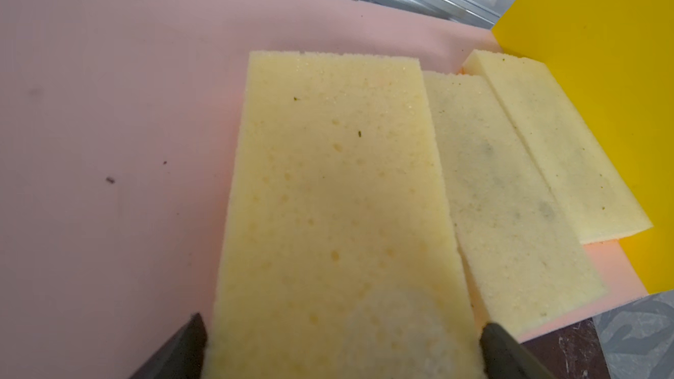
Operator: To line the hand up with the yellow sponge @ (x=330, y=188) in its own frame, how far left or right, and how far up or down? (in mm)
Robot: You'd move 2 millimetres to the left and 29 millimetres up.
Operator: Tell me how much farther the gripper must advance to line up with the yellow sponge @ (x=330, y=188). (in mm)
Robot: About 30 millimetres, forward only.
